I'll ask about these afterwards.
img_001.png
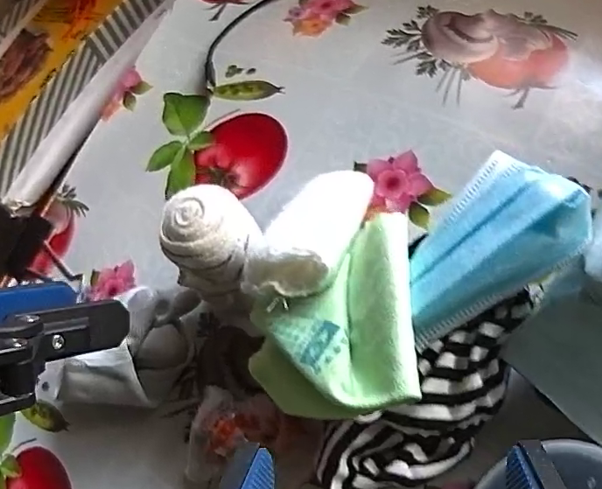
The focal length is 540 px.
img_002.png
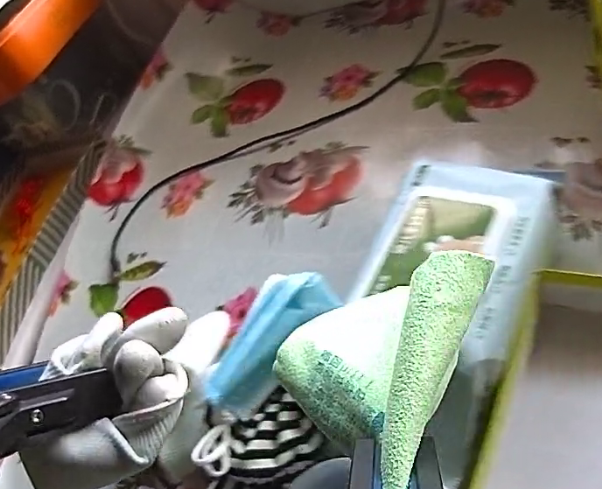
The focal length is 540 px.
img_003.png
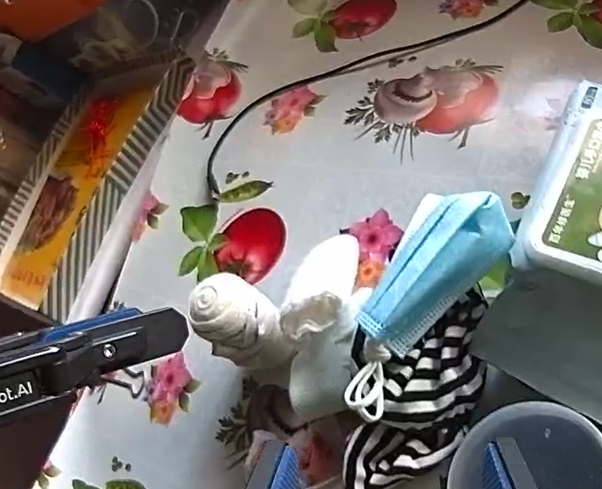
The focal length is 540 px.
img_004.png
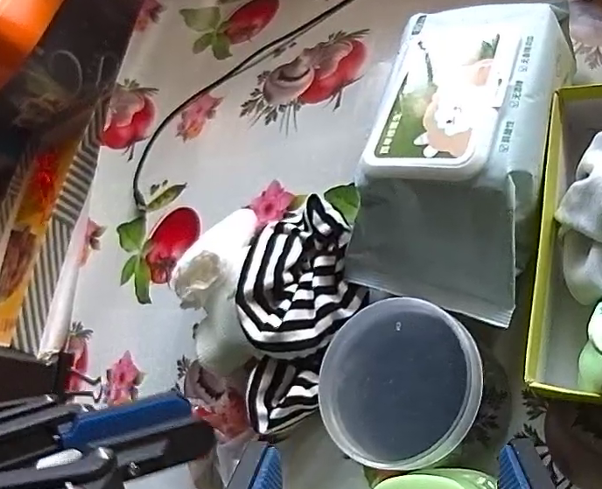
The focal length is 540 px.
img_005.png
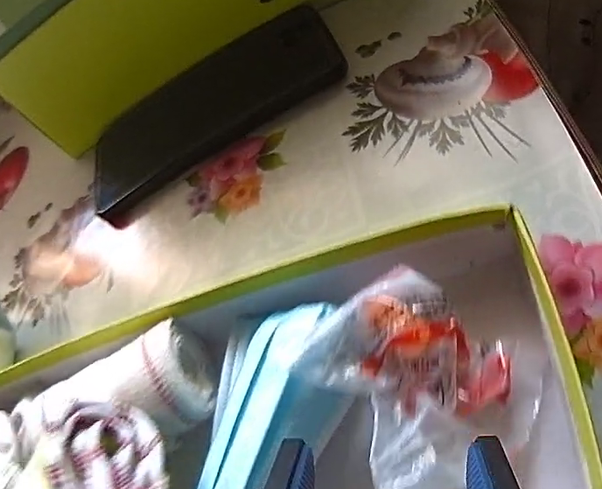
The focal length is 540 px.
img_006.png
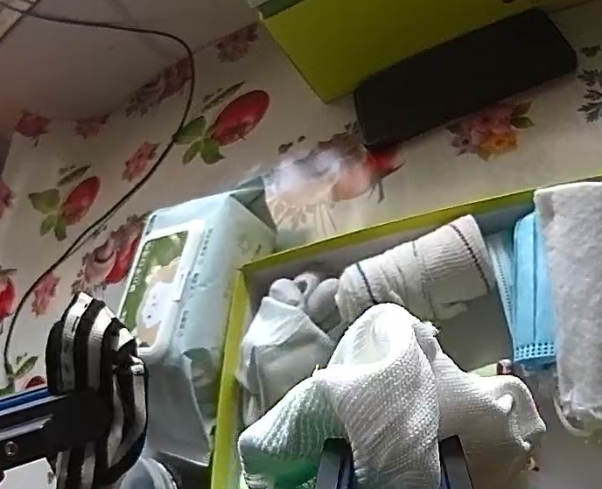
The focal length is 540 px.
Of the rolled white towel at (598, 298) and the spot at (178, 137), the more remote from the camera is the spot at (178, 137).
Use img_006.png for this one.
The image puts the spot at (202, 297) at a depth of 315 mm.
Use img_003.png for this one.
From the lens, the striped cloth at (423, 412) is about 237 mm away.
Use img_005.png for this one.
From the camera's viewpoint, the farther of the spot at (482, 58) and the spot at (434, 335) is the spot at (482, 58).
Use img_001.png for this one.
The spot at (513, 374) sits 228 mm from the camera.
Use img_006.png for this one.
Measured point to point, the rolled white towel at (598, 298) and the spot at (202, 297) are 216 mm apart.
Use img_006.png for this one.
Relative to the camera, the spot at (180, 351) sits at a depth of 298 mm.
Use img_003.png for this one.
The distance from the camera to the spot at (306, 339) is 267 mm.
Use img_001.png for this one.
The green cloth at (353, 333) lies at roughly 195 mm from the camera.
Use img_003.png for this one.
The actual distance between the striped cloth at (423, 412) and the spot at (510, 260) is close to 82 mm.
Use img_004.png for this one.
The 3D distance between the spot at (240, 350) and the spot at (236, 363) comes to 10 mm.
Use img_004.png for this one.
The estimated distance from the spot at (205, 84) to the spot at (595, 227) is 421 mm.
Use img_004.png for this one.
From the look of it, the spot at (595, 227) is 198 mm from the camera.
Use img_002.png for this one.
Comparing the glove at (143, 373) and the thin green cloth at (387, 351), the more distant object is the glove.
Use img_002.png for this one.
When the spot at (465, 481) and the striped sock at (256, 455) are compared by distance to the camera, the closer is the spot at (465, 481).
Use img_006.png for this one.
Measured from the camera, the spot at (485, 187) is 313 mm away.
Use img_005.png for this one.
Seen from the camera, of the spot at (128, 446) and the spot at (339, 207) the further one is the spot at (339, 207).
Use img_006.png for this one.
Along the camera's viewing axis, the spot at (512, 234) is 265 mm out.
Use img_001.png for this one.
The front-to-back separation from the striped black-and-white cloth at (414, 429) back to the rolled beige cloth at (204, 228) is 30 mm.
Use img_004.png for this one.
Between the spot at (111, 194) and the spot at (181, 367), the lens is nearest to the spot at (181, 367).
